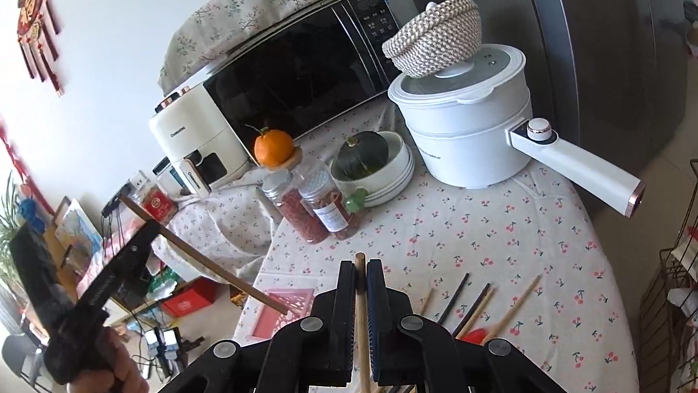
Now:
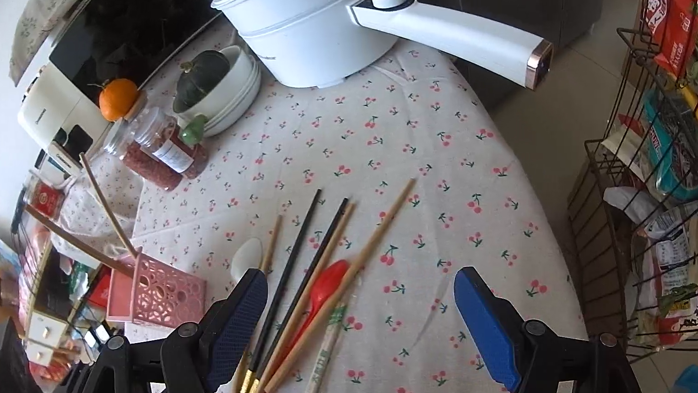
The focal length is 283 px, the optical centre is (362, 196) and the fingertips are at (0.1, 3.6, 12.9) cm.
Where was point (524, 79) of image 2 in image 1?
[624, 211]
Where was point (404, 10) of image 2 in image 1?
[550, 145]
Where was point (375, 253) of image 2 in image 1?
[507, 326]
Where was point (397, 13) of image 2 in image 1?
[545, 147]
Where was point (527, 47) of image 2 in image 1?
[630, 189]
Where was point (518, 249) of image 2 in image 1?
[603, 330]
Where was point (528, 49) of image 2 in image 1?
[630, 190]
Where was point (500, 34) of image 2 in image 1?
[614, 176]
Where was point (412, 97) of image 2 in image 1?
[541, 210]
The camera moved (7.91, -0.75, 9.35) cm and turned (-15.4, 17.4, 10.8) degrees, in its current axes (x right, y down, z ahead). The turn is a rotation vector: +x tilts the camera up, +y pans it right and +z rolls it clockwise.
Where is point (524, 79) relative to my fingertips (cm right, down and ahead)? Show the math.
Same point in image 1: (624, 211)
Lens distortion: too large to triangulate
Depth ≈ 16.9 cm
Right of the camera ≈ 11.8 cm
Down from the camera ≈ -8.5 cm
Offset = (right, down, depth) - fingertips = (11.8, -8.5, 16.9) - (0.1, 3.6, 12.9) = (11.7, -12.1, 4.0) cm
Between the fingers? no
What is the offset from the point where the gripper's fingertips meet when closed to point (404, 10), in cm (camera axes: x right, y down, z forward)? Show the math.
Same point in image 1: (550, 145)
Lens distortion: too large to triangulate
Depth ≈ 21.9 cm
Right of the camera ≈ 3.9 cm
Down from the camera ≈ -17.3 cm
Offset = (right, down, depth) - fingertips = (3.9, -17.3, 21.9) - (0.1, 3.6, 12.9) = (3.8, -20.9, 9.0) cm
Between the fingers? no
